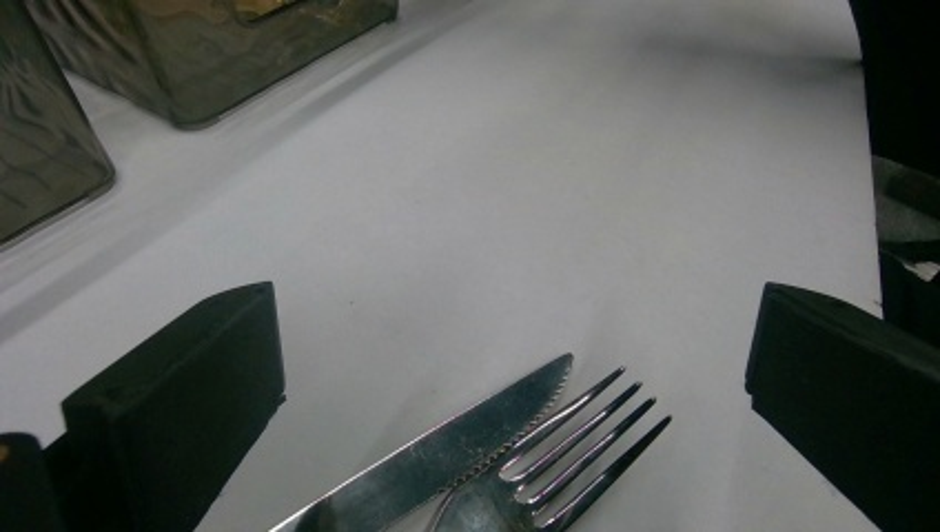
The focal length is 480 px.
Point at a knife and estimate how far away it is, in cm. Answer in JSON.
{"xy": [451, 451], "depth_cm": 12.6}
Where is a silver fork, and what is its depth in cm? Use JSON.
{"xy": [488, 506], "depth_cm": 11.9}
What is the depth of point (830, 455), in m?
0.07
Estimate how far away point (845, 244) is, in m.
0.20
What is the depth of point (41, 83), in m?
0.14
